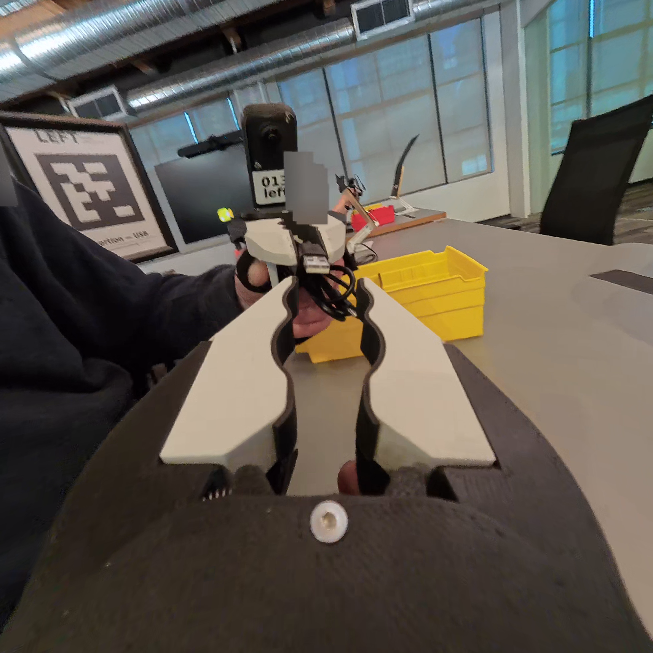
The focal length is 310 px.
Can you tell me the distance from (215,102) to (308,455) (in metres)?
5.482

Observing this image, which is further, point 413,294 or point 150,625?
point 413,294

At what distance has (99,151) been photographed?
0.652 m

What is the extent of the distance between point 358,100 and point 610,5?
3.474 m

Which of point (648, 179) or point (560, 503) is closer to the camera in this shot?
point (560, 503)

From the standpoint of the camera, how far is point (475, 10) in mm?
3907

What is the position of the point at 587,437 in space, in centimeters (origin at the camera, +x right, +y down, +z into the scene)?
(22.0, 9.2, 26.2)

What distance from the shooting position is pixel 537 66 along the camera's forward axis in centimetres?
390.4

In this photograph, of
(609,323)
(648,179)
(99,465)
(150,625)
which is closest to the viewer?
(150,625)

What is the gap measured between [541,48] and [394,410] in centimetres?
593.6

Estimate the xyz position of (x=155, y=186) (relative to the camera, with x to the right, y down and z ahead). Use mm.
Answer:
(-2401, -1999, 4241)

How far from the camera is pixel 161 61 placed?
3789 mm

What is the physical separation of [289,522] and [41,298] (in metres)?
0.408

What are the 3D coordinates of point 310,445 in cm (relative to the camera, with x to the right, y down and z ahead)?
(-1.7, 12.7, 33.9)

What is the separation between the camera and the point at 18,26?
8.767 ft

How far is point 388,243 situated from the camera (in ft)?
4.945

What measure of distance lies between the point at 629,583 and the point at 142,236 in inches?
35.05

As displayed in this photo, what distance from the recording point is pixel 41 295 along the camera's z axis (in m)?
0.325

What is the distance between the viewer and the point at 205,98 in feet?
14.095

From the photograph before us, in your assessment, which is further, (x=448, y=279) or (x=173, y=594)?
(x=448, y=279)

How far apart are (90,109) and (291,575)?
550.8 centimetres

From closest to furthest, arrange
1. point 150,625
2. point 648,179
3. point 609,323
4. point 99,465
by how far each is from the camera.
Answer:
1. point 150,625
2. point 99,465
3. point 609,323
4. point 648,179

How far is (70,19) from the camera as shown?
2473 millimetres
